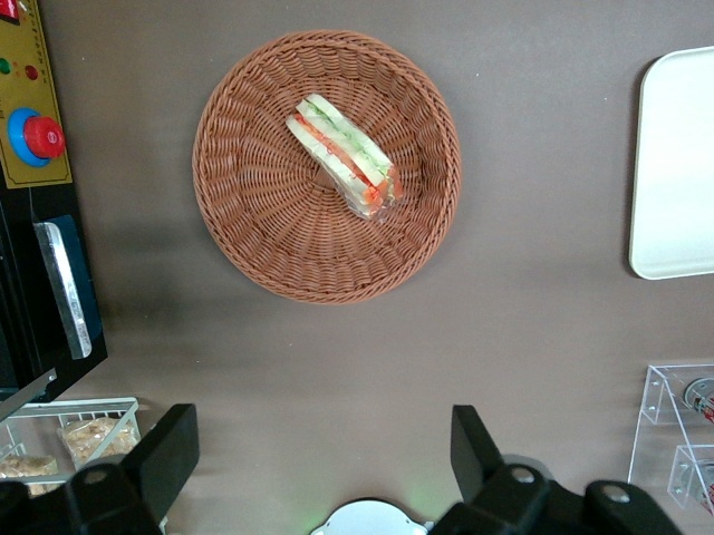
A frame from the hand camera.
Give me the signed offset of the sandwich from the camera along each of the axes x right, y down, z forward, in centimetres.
(-1.5, -11.3, 42.0)

